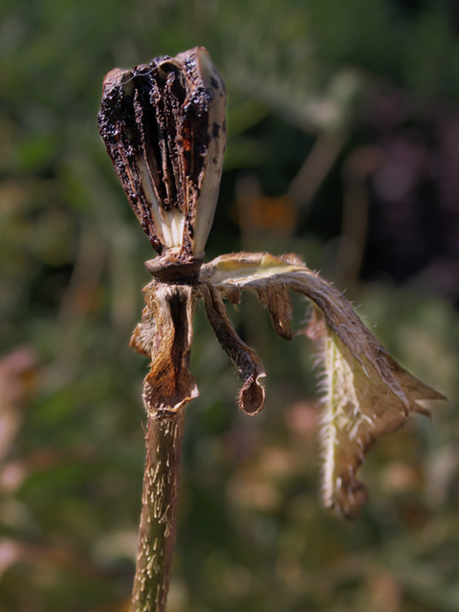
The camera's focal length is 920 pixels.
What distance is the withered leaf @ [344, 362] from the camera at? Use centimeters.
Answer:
13.8 centimeters
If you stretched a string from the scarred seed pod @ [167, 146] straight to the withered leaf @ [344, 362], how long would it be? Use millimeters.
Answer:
42 millimeters
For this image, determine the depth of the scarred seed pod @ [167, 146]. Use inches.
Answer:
4.8 inches
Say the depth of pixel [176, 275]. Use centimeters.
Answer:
12.0 centimeters
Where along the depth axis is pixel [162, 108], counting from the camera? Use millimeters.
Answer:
121 millimeters
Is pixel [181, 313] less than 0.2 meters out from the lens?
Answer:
yep
